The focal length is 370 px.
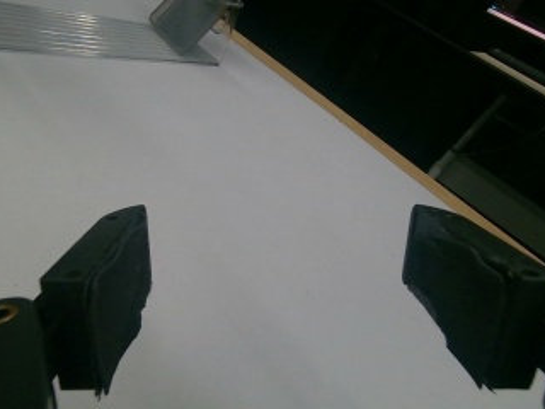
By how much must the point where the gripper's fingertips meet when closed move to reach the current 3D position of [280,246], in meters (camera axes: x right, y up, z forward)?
(0.005, -0.022, 0.141)

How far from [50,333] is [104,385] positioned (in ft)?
0.048

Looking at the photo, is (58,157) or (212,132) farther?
(212,132)

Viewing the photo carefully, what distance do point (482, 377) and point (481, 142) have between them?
1.709 metres

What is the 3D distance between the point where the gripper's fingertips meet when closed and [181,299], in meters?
0.101

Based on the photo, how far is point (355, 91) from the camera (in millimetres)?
1592

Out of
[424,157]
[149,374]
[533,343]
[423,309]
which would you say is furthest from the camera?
[424,157]

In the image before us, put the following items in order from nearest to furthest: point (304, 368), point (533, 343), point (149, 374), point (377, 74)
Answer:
point (533, 343), point (149, 374), point (304, 368), point (377, 74)

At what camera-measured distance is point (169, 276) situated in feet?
0.645

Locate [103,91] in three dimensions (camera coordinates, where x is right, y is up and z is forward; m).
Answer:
(-0.141, 0.094, 0.297)

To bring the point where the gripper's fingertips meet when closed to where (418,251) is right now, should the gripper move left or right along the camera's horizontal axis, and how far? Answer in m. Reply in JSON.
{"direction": "right", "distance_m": 0.036}

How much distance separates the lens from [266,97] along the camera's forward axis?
1.414 ft

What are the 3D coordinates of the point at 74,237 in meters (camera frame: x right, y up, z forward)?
(-0.105, -0.018, 0.188)

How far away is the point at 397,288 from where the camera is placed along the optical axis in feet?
0.906

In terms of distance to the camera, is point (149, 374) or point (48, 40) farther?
point (48, 40)

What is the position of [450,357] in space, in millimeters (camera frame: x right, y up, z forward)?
(115, -99, 248)

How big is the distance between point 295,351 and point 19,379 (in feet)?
0.553

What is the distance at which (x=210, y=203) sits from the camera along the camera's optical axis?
25.4cm

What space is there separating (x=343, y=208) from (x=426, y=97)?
4.604 feet

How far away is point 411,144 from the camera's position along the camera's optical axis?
1.650 m

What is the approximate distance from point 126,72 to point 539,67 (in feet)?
5.131

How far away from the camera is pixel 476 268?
7.6 centimetres

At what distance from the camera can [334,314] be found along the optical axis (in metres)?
0.231

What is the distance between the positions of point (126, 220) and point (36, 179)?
158mm

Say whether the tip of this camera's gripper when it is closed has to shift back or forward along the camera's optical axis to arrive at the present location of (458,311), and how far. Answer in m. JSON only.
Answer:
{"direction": "back", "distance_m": 0.032}

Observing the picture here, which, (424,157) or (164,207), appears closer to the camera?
(164,207)

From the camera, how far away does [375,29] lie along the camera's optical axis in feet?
4.745
